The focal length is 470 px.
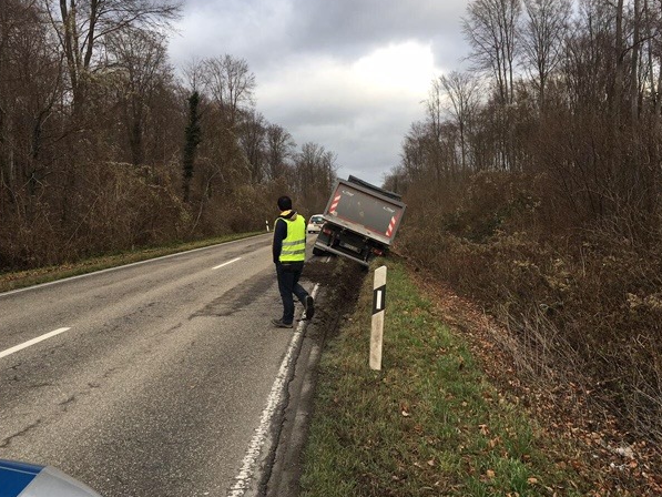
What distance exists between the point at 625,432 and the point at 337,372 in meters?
2.94

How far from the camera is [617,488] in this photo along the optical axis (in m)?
3.36

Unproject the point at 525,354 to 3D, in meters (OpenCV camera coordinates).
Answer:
(2.57, 1.40, 6.23)

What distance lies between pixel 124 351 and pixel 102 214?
1415cm

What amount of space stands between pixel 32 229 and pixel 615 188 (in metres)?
15.9

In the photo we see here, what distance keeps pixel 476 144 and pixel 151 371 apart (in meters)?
36.5

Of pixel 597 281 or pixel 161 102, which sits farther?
pixel 161 102

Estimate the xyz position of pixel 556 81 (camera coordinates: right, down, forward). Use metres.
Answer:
(11.93, -8.84, 24.97)

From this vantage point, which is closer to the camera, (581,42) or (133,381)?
(133,381)

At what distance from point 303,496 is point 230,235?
3136cm

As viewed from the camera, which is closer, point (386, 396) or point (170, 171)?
point (386, 396)

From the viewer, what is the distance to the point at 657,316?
212 inches

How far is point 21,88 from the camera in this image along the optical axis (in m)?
15.9

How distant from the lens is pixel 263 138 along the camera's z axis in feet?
246

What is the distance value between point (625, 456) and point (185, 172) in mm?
33858

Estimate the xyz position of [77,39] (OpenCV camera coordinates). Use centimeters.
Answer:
(-1041, -857, 1964)

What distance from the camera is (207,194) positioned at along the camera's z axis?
3832 centimetres

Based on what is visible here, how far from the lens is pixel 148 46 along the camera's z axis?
1196 inches

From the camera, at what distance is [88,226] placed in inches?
701

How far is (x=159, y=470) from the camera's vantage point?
3479 millimetres

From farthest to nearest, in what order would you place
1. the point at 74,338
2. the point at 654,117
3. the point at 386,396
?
the point at 654,117
the point at 74,338
the point at 386,396

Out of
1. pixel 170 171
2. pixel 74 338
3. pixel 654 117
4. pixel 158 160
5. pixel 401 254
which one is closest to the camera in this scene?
pixel 74 338

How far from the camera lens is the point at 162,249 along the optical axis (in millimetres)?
20882
